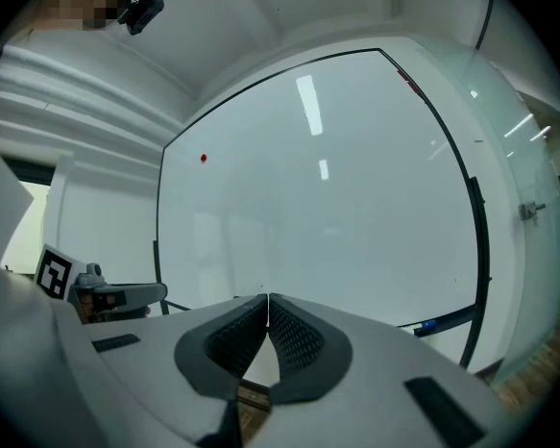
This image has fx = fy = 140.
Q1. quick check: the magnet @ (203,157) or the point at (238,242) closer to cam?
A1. Comparing the magnet @ (203,157) with the point at (238,242), the nearer to the camera is the point at (238,242).

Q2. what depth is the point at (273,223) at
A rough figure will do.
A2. The point at (273,223) sits 0.38 m from the camera.

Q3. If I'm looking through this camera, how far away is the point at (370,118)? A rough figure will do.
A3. Relative to the camera, the point at (370,118) sits at a depth of 0.30 m.

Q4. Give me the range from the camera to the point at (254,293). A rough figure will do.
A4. The distance from the camera to the point at (254,293) is 0.39 m.

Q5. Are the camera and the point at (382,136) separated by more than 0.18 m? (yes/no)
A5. yes

